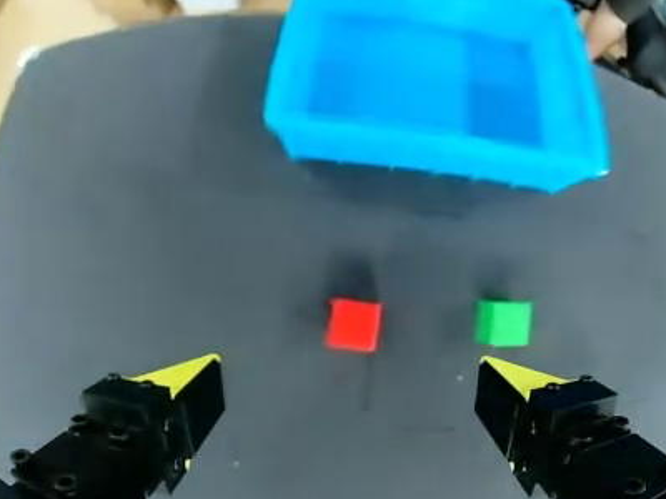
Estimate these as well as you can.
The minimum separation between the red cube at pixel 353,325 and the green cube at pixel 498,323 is 7.1cm.
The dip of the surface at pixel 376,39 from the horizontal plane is 3°.
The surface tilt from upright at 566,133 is 2°.
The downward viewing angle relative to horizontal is 84°.
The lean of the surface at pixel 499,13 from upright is 3°.
